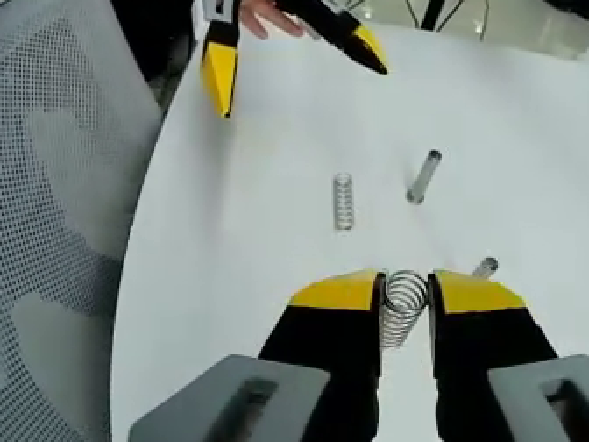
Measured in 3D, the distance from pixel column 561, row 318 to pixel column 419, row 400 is 16 cm.
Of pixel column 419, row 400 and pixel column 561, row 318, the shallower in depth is pixel column 419, row 400.
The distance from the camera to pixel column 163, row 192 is 32 cm.
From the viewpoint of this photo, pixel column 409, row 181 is 37 cm away.
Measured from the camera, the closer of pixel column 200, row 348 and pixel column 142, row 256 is pixel column 200, row 348.
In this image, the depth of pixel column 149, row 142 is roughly 37 cm.
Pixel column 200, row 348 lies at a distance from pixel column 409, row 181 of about 26 cm.
